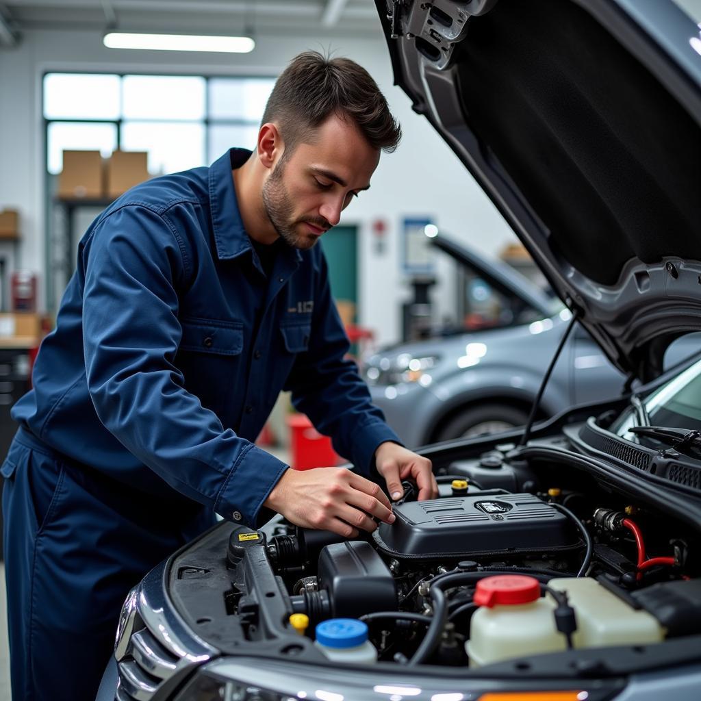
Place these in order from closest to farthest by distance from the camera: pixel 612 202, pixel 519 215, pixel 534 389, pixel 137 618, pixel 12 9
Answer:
pixel 137 618 < pixel 612 202 < pixel 519 215 < pixel 534 389 < pixel 12 9

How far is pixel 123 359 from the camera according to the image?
1.26 m

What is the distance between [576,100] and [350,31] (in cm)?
914

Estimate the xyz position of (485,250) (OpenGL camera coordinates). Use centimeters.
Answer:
(180, 133, -996)

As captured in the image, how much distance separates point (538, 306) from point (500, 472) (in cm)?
291

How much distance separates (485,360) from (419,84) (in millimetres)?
2656

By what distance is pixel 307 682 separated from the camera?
2.82ft

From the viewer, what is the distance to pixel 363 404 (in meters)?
1.81

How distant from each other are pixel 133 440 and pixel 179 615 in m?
0.30

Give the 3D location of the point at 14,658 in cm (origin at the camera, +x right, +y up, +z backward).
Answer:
(-69, -63, -153)

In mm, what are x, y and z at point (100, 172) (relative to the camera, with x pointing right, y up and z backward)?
(-2856, 2034, -8570)

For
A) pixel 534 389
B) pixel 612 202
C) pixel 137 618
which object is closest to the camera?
pixel 137 618

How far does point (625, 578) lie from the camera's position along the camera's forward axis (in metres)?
1.12

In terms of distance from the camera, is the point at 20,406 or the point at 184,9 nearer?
the point at 20,406

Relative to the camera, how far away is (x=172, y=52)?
9.41 metres

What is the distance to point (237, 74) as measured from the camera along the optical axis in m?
9.60

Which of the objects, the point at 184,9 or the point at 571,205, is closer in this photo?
the point at 571,205

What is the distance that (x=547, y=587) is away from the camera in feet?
3.35

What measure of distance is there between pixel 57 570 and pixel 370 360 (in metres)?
3.13

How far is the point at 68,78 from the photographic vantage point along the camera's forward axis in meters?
9.41

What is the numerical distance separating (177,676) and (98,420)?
66cm

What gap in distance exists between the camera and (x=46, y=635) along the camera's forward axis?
4.87ft

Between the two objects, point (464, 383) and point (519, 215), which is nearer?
point (519, 215)
